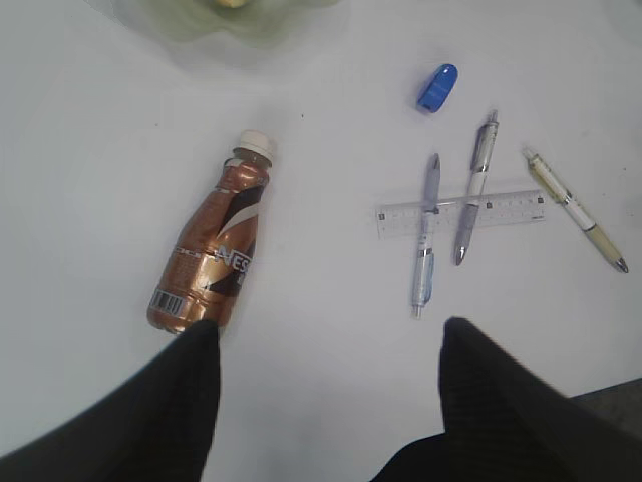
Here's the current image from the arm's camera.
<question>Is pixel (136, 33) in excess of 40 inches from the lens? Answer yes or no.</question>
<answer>no</answer>
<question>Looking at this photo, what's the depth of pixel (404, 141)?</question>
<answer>17.7 inches or so.</answer>
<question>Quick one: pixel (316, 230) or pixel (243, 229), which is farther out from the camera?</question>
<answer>Pixel (316, 230), by depth.</answer>
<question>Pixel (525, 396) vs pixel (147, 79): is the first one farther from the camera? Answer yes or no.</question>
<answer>no</answer>
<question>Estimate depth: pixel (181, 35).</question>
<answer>16.9 inches, roughly.</answer>
